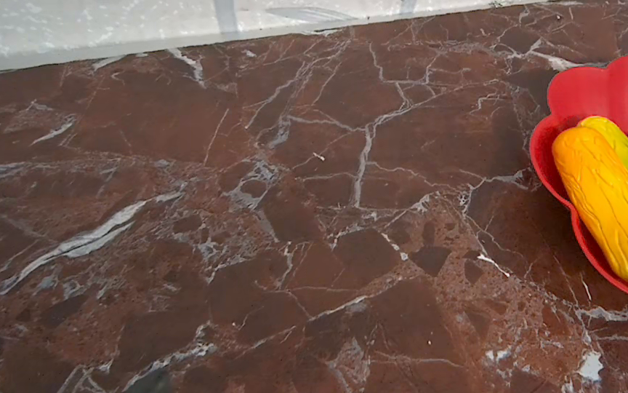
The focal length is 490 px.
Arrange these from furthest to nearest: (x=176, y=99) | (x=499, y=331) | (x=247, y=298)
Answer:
(x=176, y=99)
(x=247, y=298)
(x=499, y=331)

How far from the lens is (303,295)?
373 mm

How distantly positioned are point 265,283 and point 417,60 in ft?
0.854

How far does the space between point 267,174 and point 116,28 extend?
0.785 feet

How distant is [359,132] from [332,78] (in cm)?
7.0

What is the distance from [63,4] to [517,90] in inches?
17.68

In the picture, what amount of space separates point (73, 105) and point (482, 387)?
0.404 meters

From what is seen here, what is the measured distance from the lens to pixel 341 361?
13.72 inches

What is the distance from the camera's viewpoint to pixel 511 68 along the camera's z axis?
0.479 meters

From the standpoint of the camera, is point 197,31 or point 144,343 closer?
point 144,343

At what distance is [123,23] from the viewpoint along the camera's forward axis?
0.527 m

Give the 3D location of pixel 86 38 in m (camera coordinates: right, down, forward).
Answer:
(-0.224, -0.155, 0.536)

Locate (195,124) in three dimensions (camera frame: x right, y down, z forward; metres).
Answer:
(-0.100, -0.063, 0.460)

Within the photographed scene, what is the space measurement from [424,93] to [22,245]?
342 mm

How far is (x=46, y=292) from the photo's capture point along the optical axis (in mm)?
390

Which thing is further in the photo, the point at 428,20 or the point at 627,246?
the point at 428,20

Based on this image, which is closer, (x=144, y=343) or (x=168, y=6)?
(x=144, y=343)

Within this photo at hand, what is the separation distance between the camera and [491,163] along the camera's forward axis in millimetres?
419

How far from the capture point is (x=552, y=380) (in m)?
0.328

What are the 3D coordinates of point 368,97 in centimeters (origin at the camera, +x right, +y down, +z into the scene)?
(5.5, -9.0, 46.7)

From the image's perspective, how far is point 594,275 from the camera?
0.361m

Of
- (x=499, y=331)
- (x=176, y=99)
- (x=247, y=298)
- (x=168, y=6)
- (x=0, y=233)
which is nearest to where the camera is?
(x=499, y=331)

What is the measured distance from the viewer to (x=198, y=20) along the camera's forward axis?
1.757 ft
